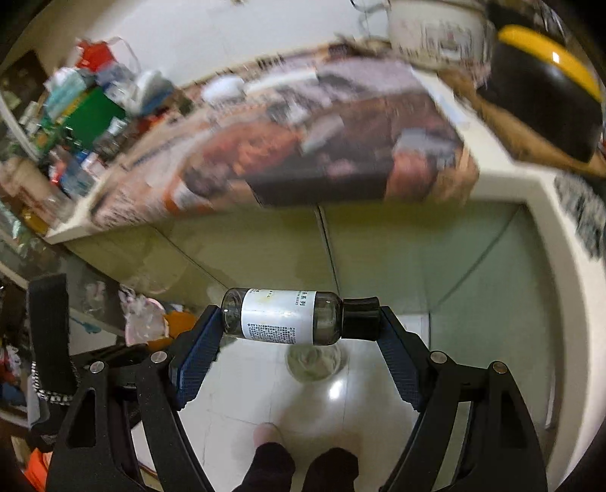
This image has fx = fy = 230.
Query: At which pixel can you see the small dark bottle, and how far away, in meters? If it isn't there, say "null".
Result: 287,316, 0.10 meters
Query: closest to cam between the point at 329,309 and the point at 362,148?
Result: the point at 329,309
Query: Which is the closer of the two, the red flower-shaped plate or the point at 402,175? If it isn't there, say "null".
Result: null
